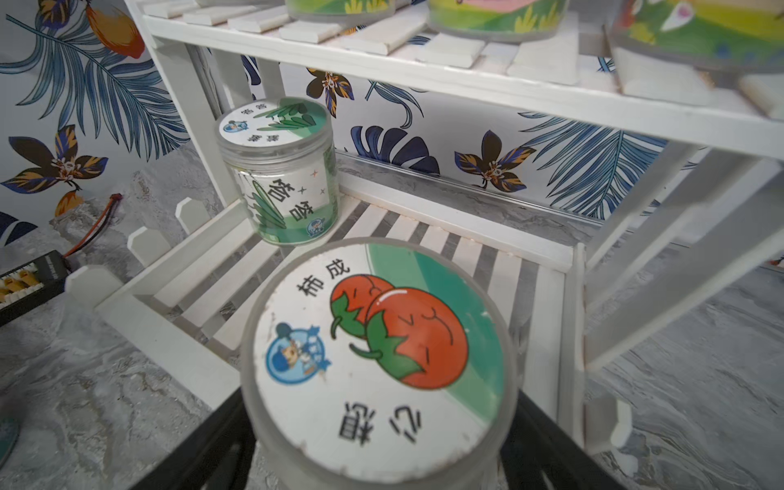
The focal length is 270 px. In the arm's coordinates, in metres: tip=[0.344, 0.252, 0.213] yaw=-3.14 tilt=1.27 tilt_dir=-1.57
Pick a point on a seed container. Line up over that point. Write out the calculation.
Seed container: at (378, 352)
Where the gripper would land: (381, 396)
Offset right in the image ≈ -0.001 m
Offset up in the image ≈ -0.003 m
Image right, in the arm's axes = (cos(yaw), sin(yaw)) = (cos(-3.14), sin(-3.14)) = (-1.000, -0.002)
Image up, in the arm's axes = (-sin(yaw), cos(yaw)) = (0.002, -1.000)
Move = offset right · image right + offset up · image up = -0.001 · (-1.000, -0.002) + (-0.003) · (0.002, -1.000) = (0.001, 0.003) m
Target = tip + move = (0.344, 0.252) + (0.001, 0.003) = (0.345, 0.255) m
Length of the move = √(0.001² + 0.003²) = 0.003 m
Lined up before moving (within 0.02 m)? 0.003 < 0.02, so yes
